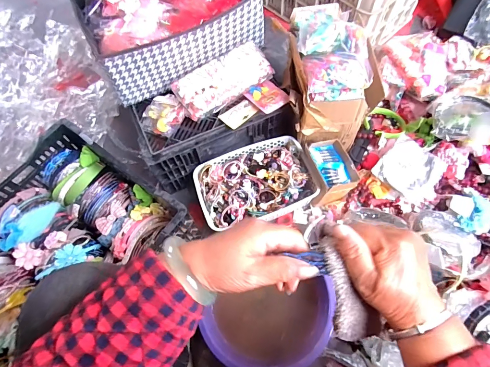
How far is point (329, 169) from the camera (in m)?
0.758
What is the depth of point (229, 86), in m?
0.712
